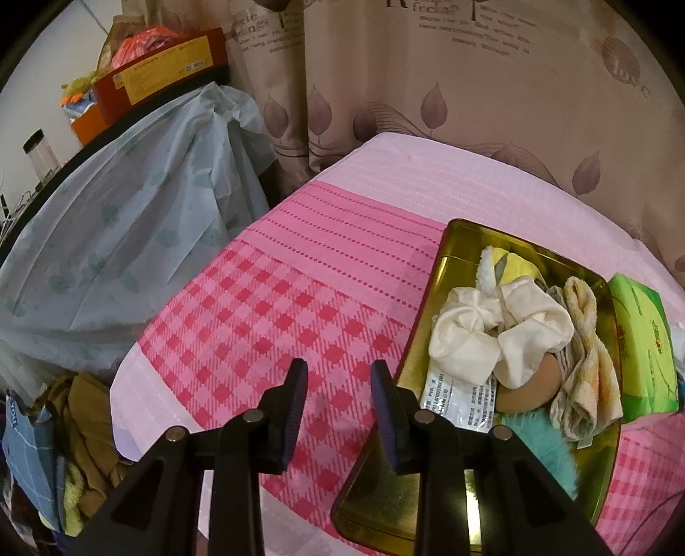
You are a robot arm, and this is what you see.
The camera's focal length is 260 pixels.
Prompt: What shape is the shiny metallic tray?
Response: Rectangular with rounded corners

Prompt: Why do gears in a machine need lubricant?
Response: Lubricant reduces friction and wear between the gear teeth and helps carry away heat.

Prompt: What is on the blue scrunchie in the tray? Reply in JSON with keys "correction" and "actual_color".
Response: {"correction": "The satiny scrunchie in the tray is not blue", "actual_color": "cream white"}

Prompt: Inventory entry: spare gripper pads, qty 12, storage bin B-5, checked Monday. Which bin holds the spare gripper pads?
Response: The spare gripper pads are in bin B-5.

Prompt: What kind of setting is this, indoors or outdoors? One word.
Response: Indoors

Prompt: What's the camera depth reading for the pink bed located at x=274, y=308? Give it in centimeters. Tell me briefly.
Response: It's roughly 22.3 cm from the lens.

